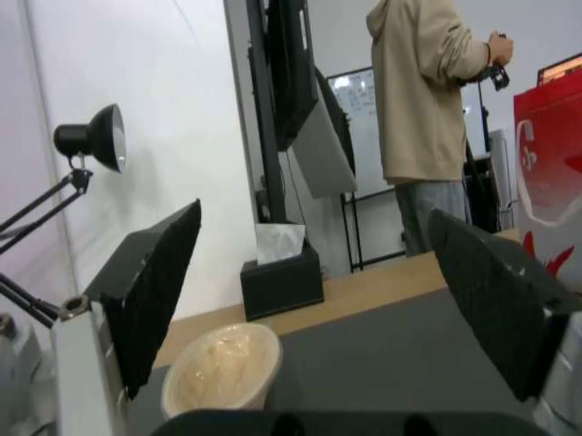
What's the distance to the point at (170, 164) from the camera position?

Roughly 0.866 metres

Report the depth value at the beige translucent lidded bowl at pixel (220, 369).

Roughly 0.466 metres

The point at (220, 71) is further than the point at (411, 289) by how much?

Roughly 0.165 metres

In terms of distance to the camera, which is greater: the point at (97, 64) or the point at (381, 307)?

The point at (97, 64)

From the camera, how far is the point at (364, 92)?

Roughly 2.910 metres

